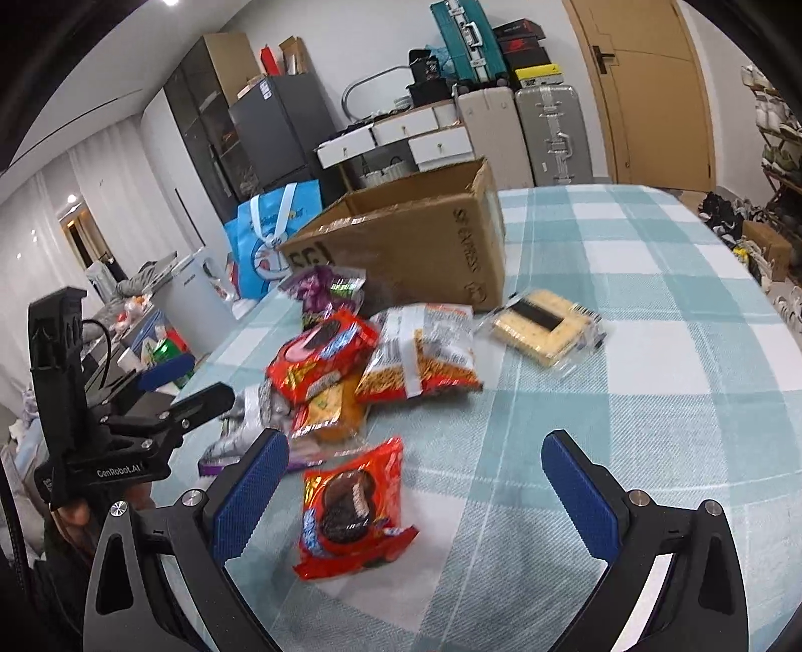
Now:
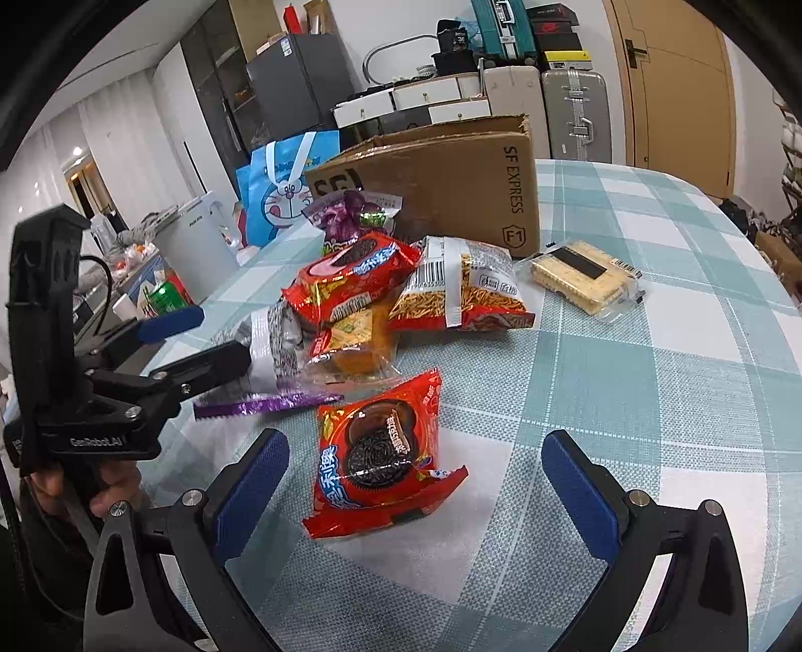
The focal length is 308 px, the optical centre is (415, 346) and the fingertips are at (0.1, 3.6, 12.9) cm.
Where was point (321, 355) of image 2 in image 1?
[300, 430]
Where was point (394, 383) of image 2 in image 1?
[360, 453]
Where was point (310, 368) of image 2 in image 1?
[294, 440]
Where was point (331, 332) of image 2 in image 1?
[308, 408]
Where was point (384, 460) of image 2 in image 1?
[349, 521]
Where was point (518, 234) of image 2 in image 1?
[478, 291]
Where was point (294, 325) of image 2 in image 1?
[282, 398]
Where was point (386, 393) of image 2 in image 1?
[353, 463]
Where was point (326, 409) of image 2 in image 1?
[308, 475]
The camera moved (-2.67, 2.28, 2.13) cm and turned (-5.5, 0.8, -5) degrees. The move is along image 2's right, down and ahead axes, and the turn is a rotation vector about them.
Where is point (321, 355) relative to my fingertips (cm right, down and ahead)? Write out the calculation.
In image 1: (300, 430)
Lens distortion: too large to triangulate
Depth ~ 15.4 cm
Right of the camera = (x - centre x) * depth / focal length = (321 - 415) * 15.4 / 308 = -4.7 cm
Down from the camera = (y - centre y) * depth / focal length = (355 - 346) * 15.4 / 308 = 0.4 cm
From the fingertips = (right, down, depth) - fingertips = (-4.7, 0.4, 15.4) - (0.1, 3.6, 12.9) = (-4.8, -3.2, 2.5) cm
Between the fingers? no
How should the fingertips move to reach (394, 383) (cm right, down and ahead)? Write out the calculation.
In image 1: (360, 453)
Lens distortion: too large to triangulate
Depth ~ 15.4 cm
Right of the camera = (x - centre x) * depth / focal length = (394 - 415) * 15.4 / 308 = -1.1 cm
Down from the camera = (y - centre y) * depth / focal length = (383 - 346) * 15.4 / 308 = 1.9 cm
From the fingertips = (right, down, depth) - fingertips = (-1.1, 1.9, 15.4) - (0.1, 3.6, 12.9) = (-1.2, -1.7, 2.5) cm
Between the fingers? no
